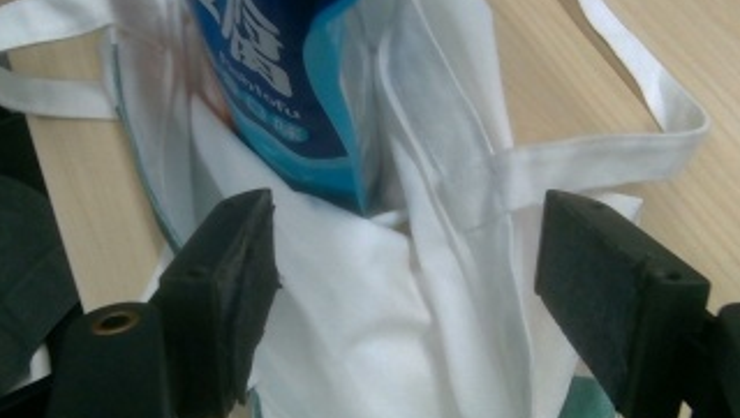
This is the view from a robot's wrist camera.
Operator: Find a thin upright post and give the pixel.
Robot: not in this picture
